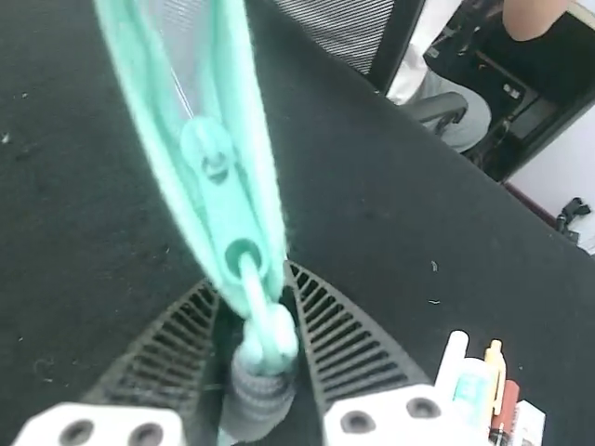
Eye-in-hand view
Pixel [249, 198] lies at roughly 10.4 cm from the camera.
Out of the slider seen at [212, 163] and pixel [138, 314], closest to the camera is the slider seen at [212, 163].
Judging by eye, pixel [472, 382] is 28.6 cm from the camera.
The slider seen at [212, 163] lies at a distance from pixel [138, 314] of about 16.8 cm.
